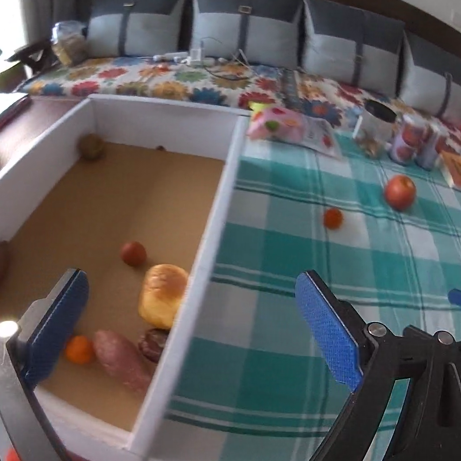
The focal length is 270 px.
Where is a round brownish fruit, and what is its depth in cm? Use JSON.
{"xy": [133, 253], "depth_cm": 33.0}
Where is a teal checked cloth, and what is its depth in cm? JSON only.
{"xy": [256, 399], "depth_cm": 21.9}
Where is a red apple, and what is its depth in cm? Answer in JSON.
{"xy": [401, 191], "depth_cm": 39.2}
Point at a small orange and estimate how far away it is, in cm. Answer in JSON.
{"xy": [79, 351], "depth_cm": 23.2}
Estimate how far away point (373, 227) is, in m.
0.39
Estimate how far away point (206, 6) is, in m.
1.12
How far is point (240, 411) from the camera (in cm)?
21.0
